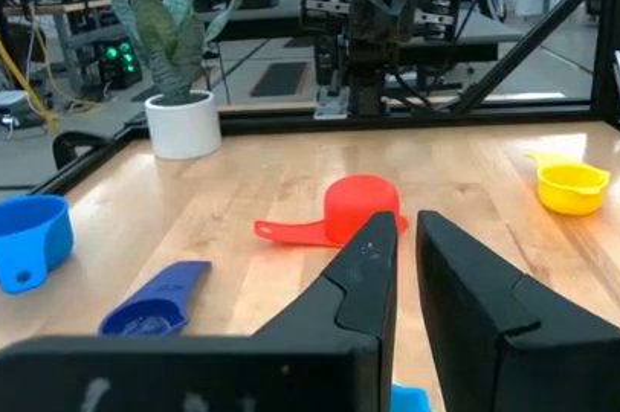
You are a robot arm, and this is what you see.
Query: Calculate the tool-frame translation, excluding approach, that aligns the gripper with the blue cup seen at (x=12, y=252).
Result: left by 0.30 meters, then down by 0.16 meters
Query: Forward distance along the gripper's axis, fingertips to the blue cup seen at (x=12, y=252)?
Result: 0.25 meters
